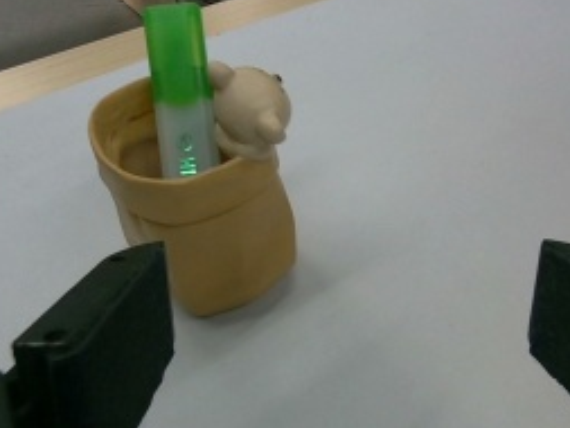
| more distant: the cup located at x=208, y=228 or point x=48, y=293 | point x=48, y=293 |
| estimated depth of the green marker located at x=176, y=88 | 20.7 centimeters |
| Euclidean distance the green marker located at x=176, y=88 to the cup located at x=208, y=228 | 6.3 centimeters |
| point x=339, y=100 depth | 34.5 centimeters |
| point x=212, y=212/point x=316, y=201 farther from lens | point x=316, y=201 |
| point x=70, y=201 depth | 28.1 centimeters |
